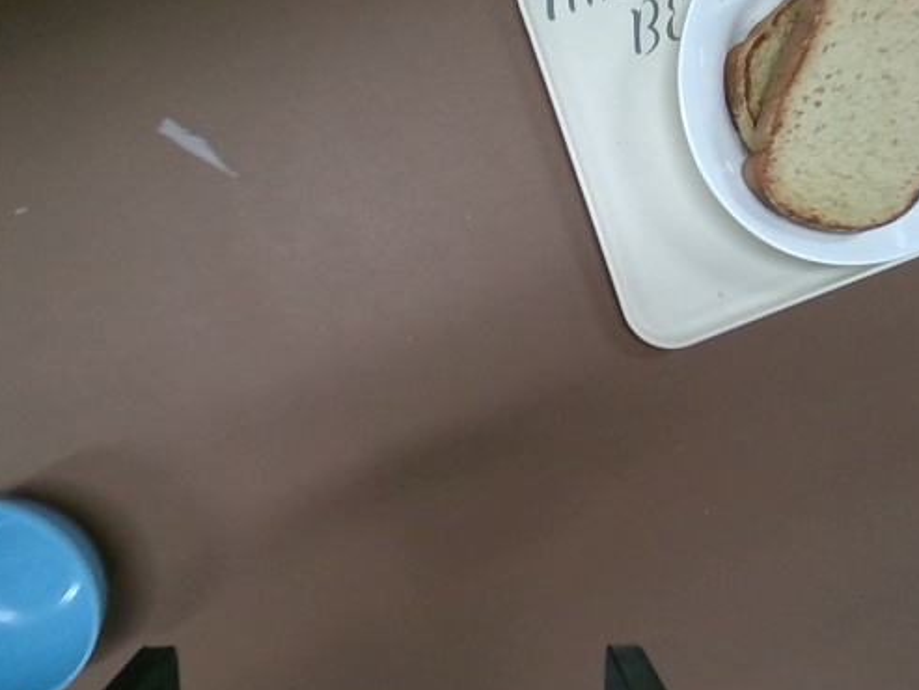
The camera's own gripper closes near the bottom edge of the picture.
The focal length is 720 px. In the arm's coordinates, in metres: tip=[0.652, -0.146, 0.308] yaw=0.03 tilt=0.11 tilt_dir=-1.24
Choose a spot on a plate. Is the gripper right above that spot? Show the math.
Plate: at (716, 109)
Going straight down, the gripper lands at: (408, 392)
Error right in the picture ≈ 0.199 m
Error up in the picture ≈ 0.173 m
Picture right, in the arm's axes = (cos(yaw), sin(yaw)) = (cos(0.03), sin(0.03)) = (1.000, 0.030)
Picture up, in the arm's axes = (-sin(yaw), cos(yaw)) = (-0.030, 1.000)
Move = error right · picture right + error up · picture up = 0.199 · (1.000, 0.030) + 0.173 · (-0.030, 1.000) = (0.194, 0.179) m
Goal = tip + move = (0.652, -0.146) + (0.194, 0.179) = (0.846, 0.033) m
Distance to move = √(0.194² + 0.179²) = 0.264 m
Lined up (within 0.02 m)? 0.264 ≥ 0.02, so no
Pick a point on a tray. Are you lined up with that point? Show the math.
Tray: at (630, 234)
Going straight down, the gripper lands at: (408, 392)
Error right in the picture ≈ 0.145 m
Error up in the picture ≈ 0.098 m
Picture right, in the arm's axes = (cos(yaw), sin(yaw)) = (cos(0.03), sin(0.03)) = (1.000, 0.030)
Picture up, in the arm's axes = (-sin(yaw), cos(yaw)) = (-0.030, 1.000)
Move = error right · picture right + error up · picture up = 0.145 · (1.000, 0.030) + 0.098 · (-0.030, 1.000) = (0.142, 0.102) m
Goal = tip + move = (0.652, -0.146) + (0.142, 0.102) = (0.794, -0.044) m
Distance to move = √(0.142² + 0.102²) = 0.175 m
Lined up (within 0.02 m)? 0.175 ≥ 0.02, so no
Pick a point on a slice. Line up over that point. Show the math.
Slice: at (882, 94)
Going straight down, the gripper lands at: (408, 392)
Error right in the picture ≈ 0.268 m
Error up in the picture ≈ 0.170 m
Picture right, in the arm's axes = (cos(yaw), sin(yaw)) = (cos(0.03), sin(0.03)) = (1.000, 0.030)
Picture up, in the arm's axes = (-sin(yaw), cos(yaw)) = (-0.030, 1.000)
Move = error right · picture right + error up · picture up = 0.268 · (1.000, 0.030) + 0.170 · (-0.030, 1.000) = (0.263, 0.178) m
Goal = tip + move = (0.652, -0.146) + (0.263, 0.178) = (0.915, 0.032) m
Distance to move = √(0.263² + 0.178²) = 0.318 m
Lined up before the move (within 0.02 m)? 0.318 ≥ 0.02, so no
